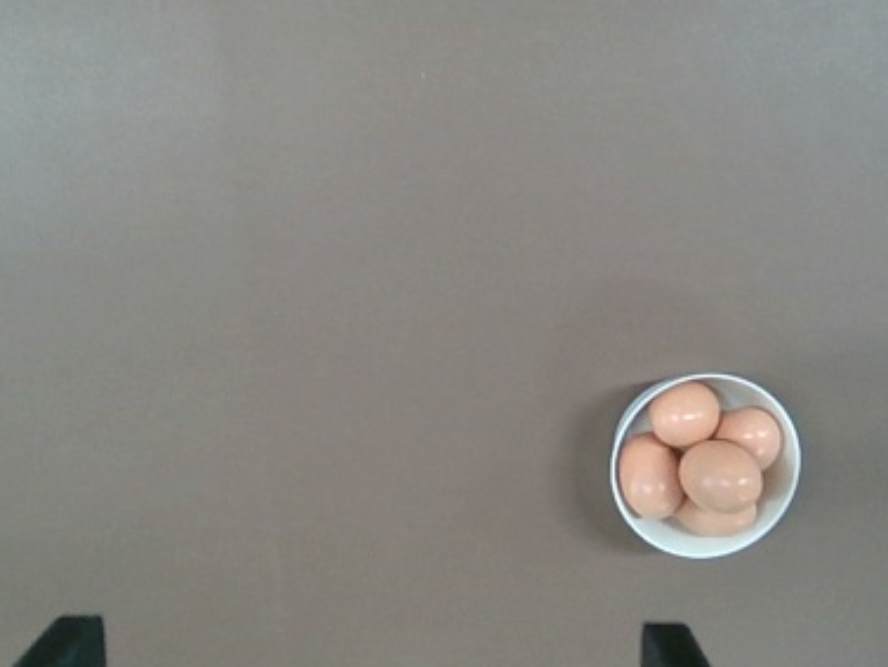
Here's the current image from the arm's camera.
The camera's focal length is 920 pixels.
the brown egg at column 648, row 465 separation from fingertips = 42.7 cm
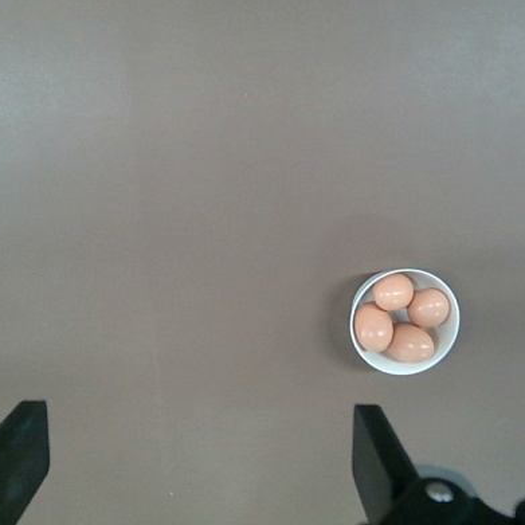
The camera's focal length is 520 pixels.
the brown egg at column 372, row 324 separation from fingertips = 42.5 cm
